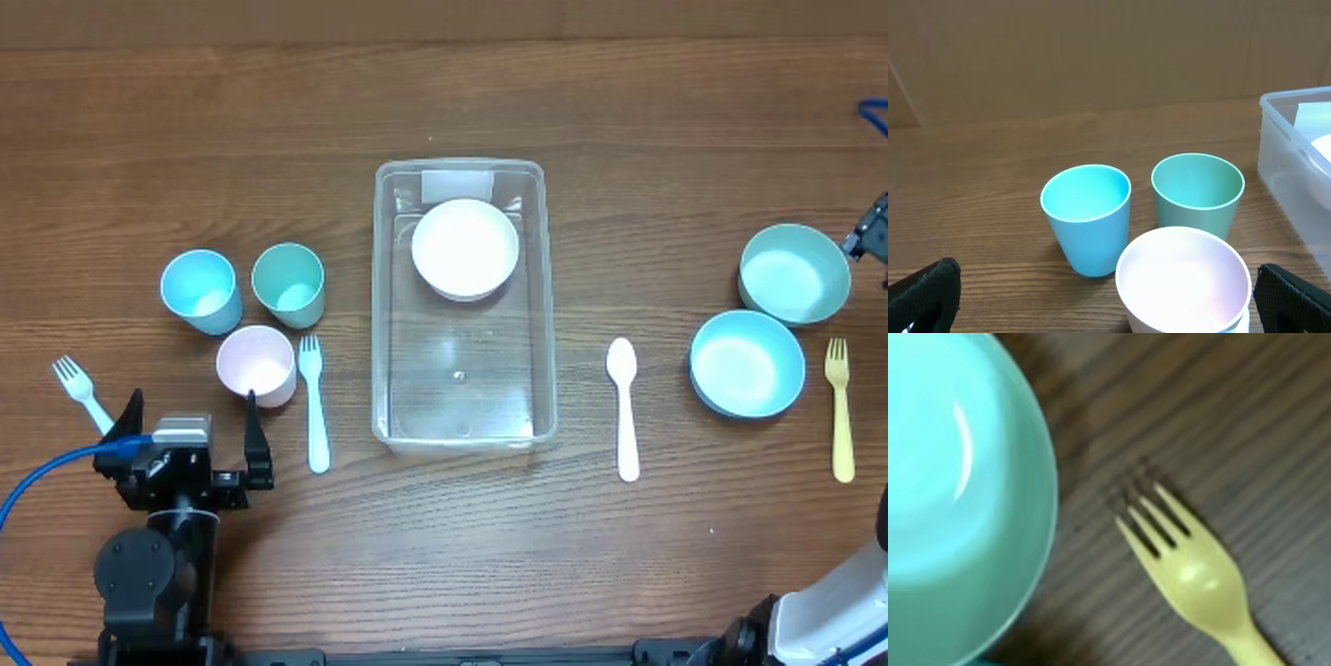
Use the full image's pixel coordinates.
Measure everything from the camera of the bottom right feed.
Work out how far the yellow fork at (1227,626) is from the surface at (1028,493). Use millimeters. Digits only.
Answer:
81
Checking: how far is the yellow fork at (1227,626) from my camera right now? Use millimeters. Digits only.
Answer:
234
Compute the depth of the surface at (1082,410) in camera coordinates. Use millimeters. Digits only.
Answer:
217
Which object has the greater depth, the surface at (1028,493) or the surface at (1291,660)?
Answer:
surface at (1291,660)
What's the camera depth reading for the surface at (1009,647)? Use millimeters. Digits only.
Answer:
243
